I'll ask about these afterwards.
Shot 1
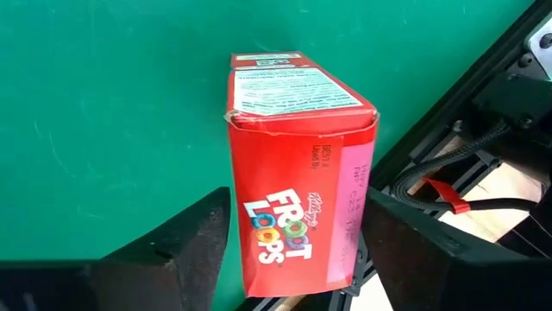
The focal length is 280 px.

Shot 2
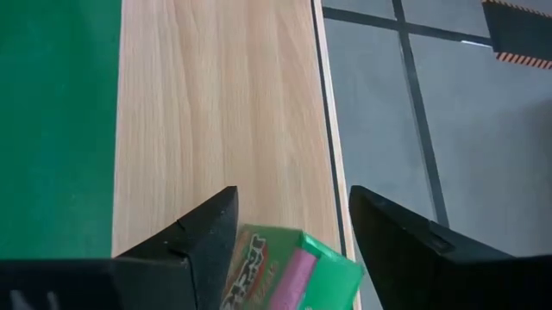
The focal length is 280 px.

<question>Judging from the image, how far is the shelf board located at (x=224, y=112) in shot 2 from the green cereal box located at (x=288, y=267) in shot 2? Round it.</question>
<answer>6 inches</answer>
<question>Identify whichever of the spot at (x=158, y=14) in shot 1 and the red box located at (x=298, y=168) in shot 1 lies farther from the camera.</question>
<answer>The spot at (x=158, y=14) in shot 1</answer>
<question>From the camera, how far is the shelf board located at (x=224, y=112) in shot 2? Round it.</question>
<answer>10 inches</answer>
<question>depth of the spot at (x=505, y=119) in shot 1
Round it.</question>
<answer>7 inches</answer>
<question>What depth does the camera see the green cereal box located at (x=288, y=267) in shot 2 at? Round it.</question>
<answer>5 inches</answer>
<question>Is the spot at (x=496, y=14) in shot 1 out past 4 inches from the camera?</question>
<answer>Yes</answer>
